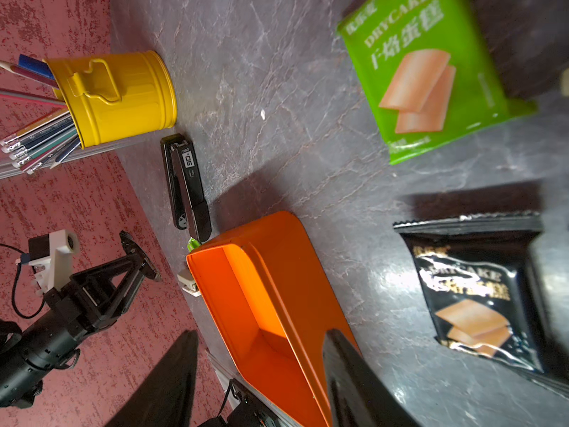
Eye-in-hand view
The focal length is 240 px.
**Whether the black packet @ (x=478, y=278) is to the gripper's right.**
yes

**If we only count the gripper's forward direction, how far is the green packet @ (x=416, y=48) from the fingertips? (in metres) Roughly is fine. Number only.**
0.05

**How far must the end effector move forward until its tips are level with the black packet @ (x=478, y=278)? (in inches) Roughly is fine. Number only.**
1

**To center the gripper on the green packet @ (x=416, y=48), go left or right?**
right

